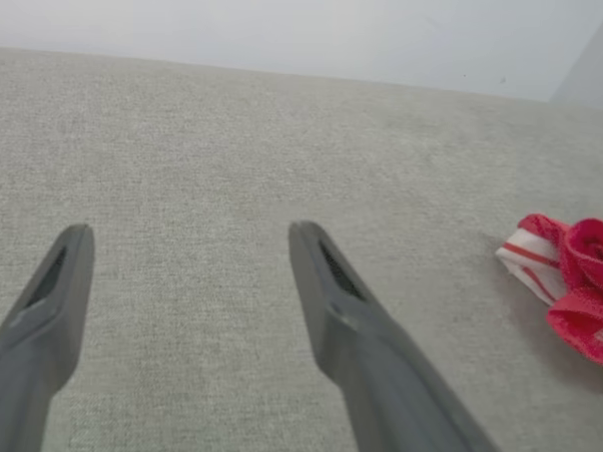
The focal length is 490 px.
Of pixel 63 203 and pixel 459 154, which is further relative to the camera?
pixel 459 154

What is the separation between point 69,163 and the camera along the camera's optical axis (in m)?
0.257

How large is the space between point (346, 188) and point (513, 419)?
5.52 inches

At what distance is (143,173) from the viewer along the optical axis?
10.59 inches

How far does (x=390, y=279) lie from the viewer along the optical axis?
265mm

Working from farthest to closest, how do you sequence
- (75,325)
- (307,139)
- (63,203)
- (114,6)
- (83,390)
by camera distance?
(114,6) > (307,139) > (63,203) > (83,390) > (75,325)

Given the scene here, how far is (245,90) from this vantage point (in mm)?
385

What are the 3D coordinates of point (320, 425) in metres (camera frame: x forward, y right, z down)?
(0.202, 0.006, 0.075)

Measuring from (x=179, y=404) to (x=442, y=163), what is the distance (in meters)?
0.251

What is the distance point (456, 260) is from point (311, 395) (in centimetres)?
12.3

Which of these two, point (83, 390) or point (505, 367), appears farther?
point (505, 367)

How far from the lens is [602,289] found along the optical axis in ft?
0.874

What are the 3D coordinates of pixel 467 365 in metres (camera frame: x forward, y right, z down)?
(0.244, 0.070, 0.060)

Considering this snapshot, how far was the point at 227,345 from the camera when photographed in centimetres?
21.0

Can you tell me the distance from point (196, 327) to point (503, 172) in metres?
0.262

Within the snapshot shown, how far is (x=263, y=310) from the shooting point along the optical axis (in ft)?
0.743

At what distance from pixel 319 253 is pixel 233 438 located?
0.118 m

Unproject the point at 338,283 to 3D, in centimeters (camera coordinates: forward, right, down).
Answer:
(9.4, 0.6, 1.0)

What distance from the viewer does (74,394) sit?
0.176 metres

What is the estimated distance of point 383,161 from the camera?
345 millimetres

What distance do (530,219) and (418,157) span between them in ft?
0.310

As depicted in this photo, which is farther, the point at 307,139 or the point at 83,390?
the point at 307,139

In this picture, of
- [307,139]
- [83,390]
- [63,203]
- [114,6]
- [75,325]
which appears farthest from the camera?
[114,6]
